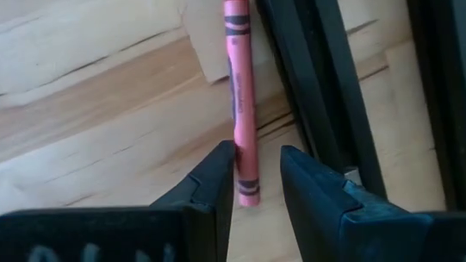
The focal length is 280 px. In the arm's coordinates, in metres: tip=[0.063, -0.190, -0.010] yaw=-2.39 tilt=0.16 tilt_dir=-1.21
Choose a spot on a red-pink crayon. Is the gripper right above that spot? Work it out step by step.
Red-pink crayon: at (236, 3)
Spot straight below the gripper: (263, 154)
Offset right in the picture ~ -0.011 m
Offset up in the picture ~ 0.054 m
Picture right, in the arm's axes = (cos(yaw), sin(yaw)) = (cos(-2.39), sin(-2.39)) = (-0.731, -0.683)
Picture up, in the arm's axes = (-sin(yaw), cos(yaw)) = (0.683, -0.731)
Move = offset right * picture right + offset up * picture up = -0.011 * (-0.731, -0.683) + 0.054 * (0.683, -0.731) = (0.045, -0.032) m
New position = tip + move = (0.063, -0.190) + (0.045, -0.032) = (0.108, -0.222) m
Length of the move = sqrt(0.045**2 + (-0.032)**2) = 0.055 m
Lined up (within 0.02 m)? 0.055 >= 0.02, so no
